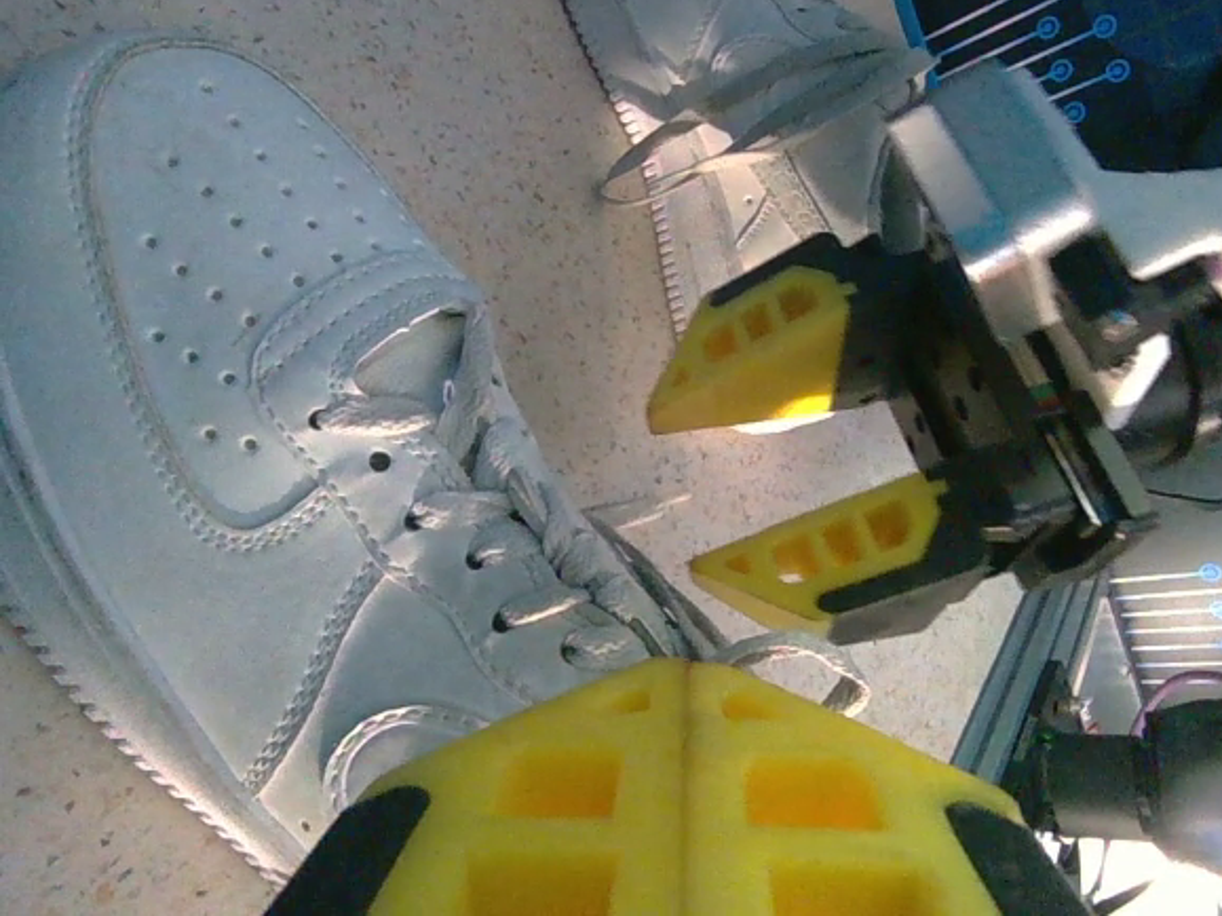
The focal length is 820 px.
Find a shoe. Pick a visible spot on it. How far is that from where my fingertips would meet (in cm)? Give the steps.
Where the fingertips would meet: at (686, 710), depth ≈ 9.3 cm
Shoe: at (298, 556), depth ≈ 15.1 cm
Ahead = object depth − fingertip depth = 15.1 − 9.3 = 5.8 cm
Right of the fingertips ≈ -7.1 cm
Down from the fingertips ≈ -0.7 cm
Distance = √(ahead² + right² + down²) = √(5.8² + (-7.1)² + (-0.7)²) = 9.2 cm
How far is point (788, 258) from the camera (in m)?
0.225
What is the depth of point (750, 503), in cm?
36.0
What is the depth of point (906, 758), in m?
0.070
